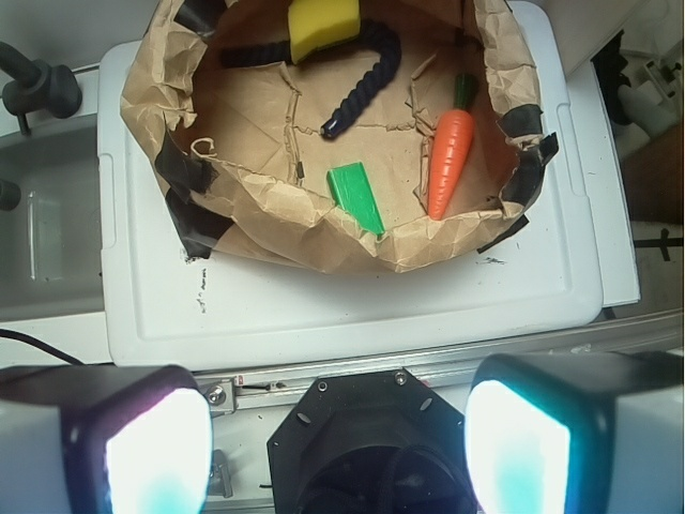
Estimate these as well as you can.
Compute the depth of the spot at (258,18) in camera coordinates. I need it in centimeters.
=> Approx. 28.6 cm
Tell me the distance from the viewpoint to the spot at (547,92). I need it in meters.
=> Approx. 0.291 m
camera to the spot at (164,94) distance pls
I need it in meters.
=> Approx. 0.199 m
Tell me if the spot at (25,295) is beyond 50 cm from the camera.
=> No
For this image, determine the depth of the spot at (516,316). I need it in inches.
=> Approx. 11.1 in
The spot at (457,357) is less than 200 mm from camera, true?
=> No
